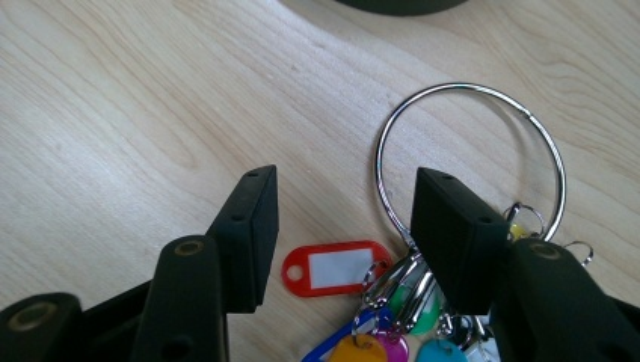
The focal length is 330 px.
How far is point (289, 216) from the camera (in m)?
0.145
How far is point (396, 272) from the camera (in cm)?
13.7
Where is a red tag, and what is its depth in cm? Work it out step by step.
Pixel: (325, 267)
Endpoints: (281, 273), (389, 263)
Apparent span = √((389 - 281)² + (273 - 263)²) = 108 px
True span ≈ 4.8 cm
Distance from the camera = focal length · true span / apparent span = 330 · 4.8 / 108 = 14.7 cm
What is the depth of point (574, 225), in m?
0.165
